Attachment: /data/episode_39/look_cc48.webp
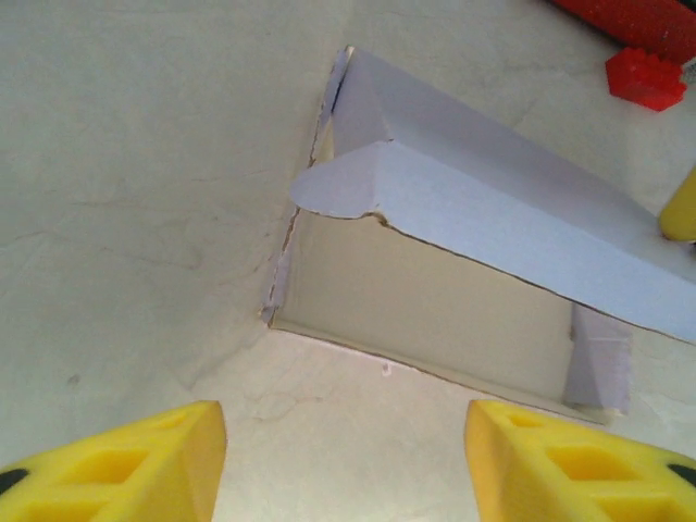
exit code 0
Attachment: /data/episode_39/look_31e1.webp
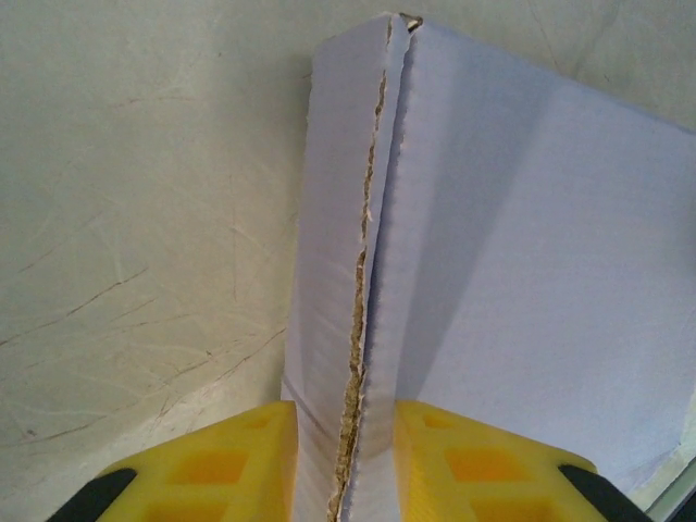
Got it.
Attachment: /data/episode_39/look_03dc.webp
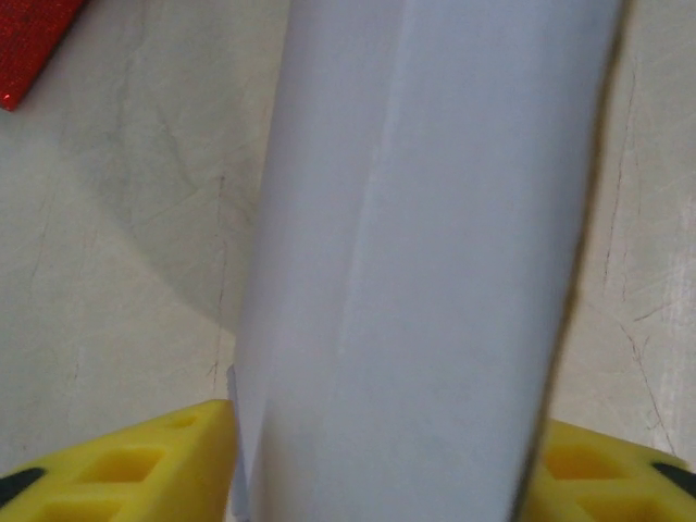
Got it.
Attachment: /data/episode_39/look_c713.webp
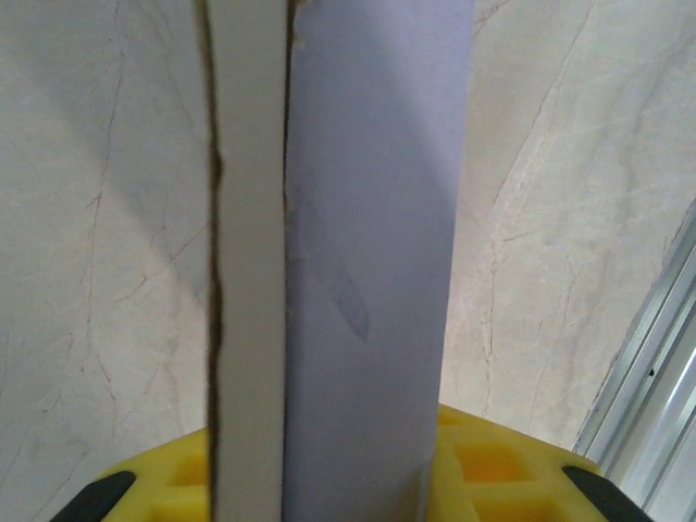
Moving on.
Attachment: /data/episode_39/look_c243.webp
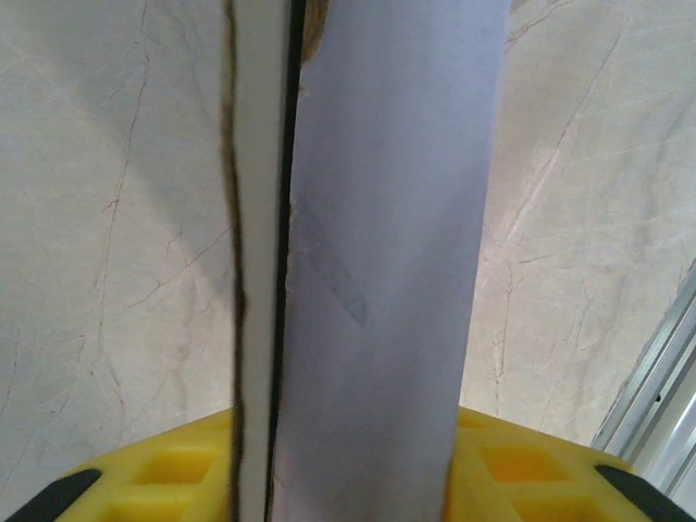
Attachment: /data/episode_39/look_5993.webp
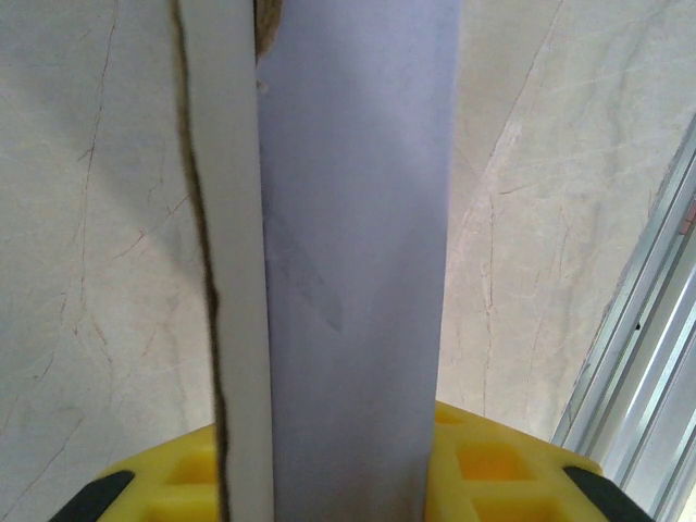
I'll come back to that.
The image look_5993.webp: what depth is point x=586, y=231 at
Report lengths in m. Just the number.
0.213

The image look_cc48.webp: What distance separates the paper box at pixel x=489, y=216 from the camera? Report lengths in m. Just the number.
0.115

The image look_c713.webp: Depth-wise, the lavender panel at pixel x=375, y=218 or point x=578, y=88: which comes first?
lavender panel at pixel x=375, y=218

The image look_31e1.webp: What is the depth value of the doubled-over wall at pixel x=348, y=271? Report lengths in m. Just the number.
0.085

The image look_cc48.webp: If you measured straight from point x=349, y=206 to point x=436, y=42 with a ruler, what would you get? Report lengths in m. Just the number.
0.229

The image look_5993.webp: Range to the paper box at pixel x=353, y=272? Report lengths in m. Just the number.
0.061

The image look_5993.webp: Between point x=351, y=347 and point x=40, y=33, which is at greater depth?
point x=40, y=33

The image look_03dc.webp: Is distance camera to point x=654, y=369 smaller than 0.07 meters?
No.

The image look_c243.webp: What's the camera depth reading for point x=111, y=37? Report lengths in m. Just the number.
0.171

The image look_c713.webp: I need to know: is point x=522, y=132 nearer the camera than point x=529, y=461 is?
No.

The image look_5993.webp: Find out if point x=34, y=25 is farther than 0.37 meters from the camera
No.

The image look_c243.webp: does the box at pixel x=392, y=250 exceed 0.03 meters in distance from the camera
Yes.

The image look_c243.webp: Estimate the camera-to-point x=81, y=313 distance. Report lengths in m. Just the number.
0.183

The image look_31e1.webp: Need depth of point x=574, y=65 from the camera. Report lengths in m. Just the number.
0.154

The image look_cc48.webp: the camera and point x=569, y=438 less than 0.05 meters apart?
No.

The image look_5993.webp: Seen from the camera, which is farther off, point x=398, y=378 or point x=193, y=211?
point x=193, y=211

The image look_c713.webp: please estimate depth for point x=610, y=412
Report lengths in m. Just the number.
0.215

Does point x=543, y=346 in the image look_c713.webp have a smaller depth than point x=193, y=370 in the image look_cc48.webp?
No.

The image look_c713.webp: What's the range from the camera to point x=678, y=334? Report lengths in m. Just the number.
0.217

